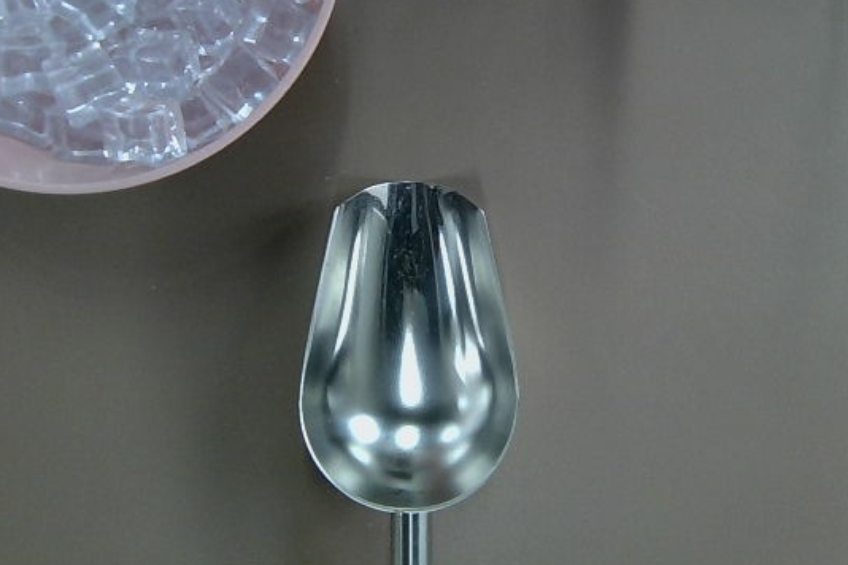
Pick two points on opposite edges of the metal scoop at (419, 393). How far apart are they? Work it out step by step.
Actual span ≈ 9.8 cm
Opposite edges: (300, 376), (516, 407)
Span in pixels = √((516 − 300)² + (407 − 376)²) = 218 px
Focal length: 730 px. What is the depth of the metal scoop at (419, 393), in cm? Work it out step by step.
Depth = focal length × actual span ÷ span in pixels = 730 × 9.8 ÷ 218 = 32.8 cm
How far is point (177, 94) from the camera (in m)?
0.283
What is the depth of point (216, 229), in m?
0.357
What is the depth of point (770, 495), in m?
0.383
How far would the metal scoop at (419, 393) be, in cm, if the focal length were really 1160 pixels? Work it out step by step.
Depth = focal length × actual span ÷ span in pixels = 1160 × 9.8 ÷ 218 = 52.1 cm
